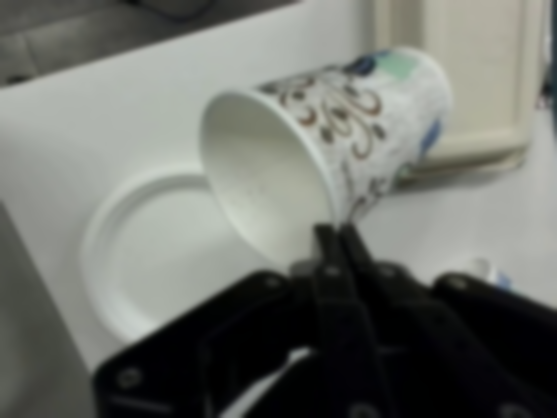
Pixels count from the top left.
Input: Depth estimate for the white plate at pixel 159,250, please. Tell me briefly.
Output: Around 44.4 cm.
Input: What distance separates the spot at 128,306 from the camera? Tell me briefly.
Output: Maybe 45.0 cm.
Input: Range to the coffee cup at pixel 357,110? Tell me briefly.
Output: It's roughly 17.3 cm from the lens.
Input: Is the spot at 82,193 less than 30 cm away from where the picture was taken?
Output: No.
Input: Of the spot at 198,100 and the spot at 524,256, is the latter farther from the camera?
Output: Yes.
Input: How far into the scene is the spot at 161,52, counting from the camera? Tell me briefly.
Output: The spot at 161,52 sits about 39.9 cm away.
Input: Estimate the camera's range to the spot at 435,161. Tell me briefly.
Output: About 39.4 cm.
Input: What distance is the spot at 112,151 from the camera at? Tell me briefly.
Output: 41.3 cm or so.
